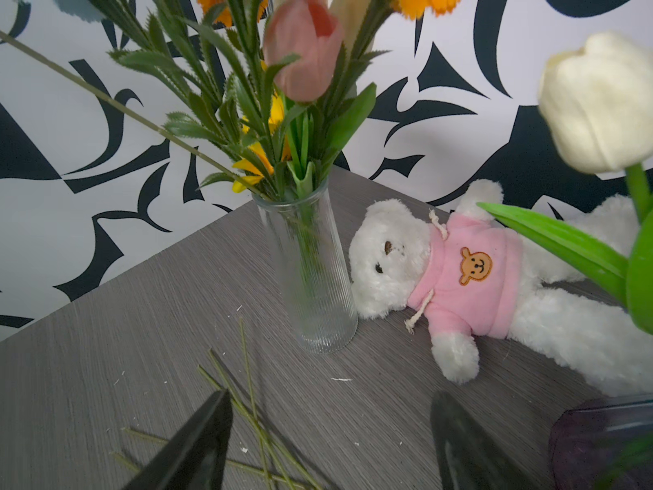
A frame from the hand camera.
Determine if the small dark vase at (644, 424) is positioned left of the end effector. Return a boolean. False
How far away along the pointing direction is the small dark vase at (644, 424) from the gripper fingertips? 3.8 centimetres
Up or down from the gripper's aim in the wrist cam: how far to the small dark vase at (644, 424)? Down: 6.8 centimetres
